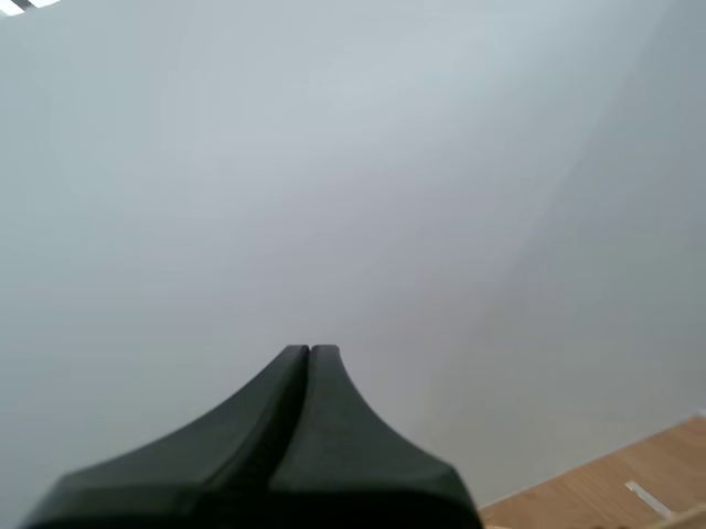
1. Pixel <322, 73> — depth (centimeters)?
The camera is 51.4cm from pixel <322, 73>.
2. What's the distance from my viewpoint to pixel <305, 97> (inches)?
20.2in from the camera.
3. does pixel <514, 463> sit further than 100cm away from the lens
No.
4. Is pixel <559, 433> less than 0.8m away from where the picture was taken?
Yes.
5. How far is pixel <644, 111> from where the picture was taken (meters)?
I'd say 0.564m.
